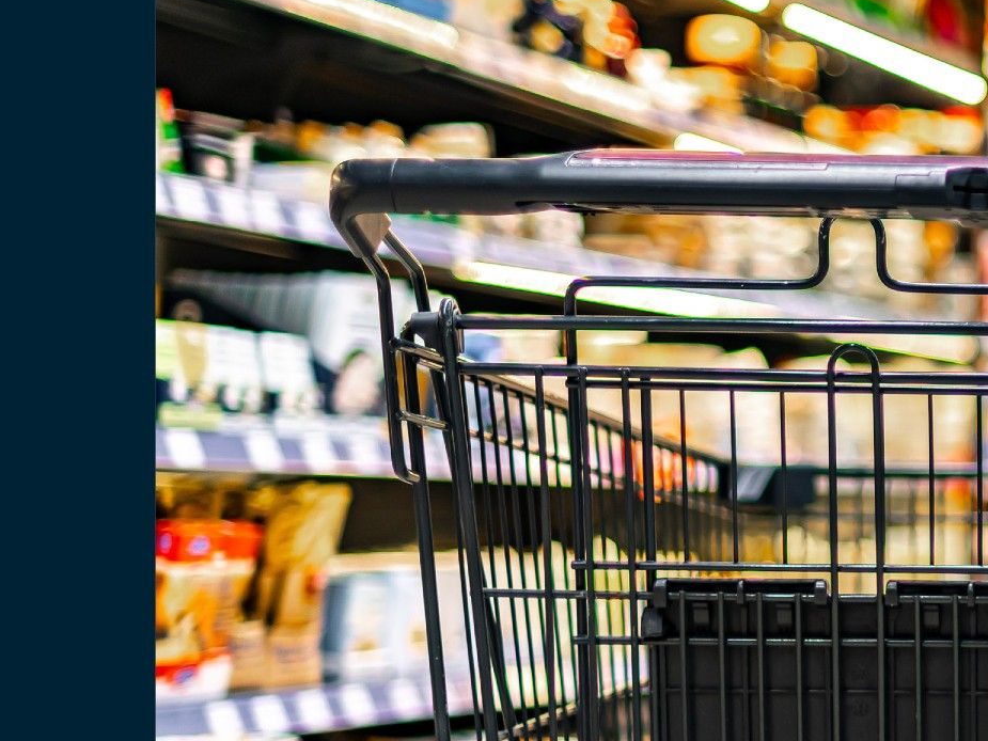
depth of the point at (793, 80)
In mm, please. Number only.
4531

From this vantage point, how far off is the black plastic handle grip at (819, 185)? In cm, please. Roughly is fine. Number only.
207

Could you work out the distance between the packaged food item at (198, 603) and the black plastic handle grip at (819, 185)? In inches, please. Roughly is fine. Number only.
50

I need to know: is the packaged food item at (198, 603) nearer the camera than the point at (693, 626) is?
Nope.

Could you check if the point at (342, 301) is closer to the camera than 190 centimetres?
Nope.

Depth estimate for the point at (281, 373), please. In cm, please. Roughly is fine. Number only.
329

